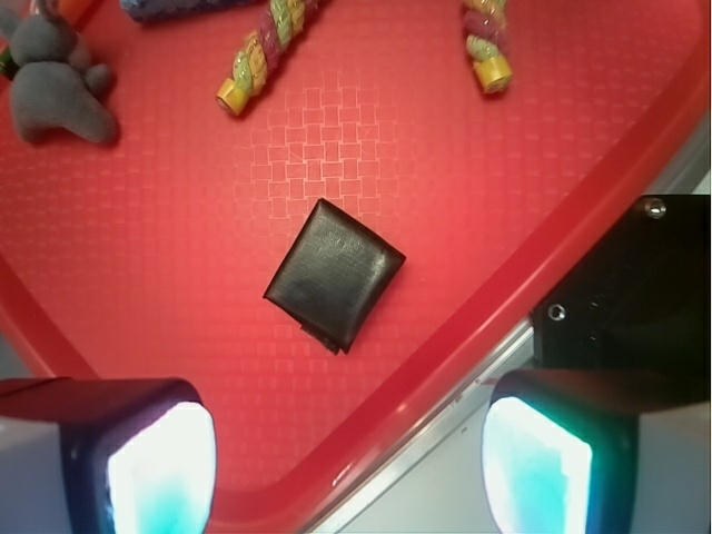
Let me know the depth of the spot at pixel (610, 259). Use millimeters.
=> 147 millimeters.
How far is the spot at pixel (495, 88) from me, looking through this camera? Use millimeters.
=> 157 millimeters.
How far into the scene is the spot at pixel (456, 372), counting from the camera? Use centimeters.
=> 15.6 centimeters.
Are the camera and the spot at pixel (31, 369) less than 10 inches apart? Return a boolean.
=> True
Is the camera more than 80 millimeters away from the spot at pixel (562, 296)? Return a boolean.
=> True
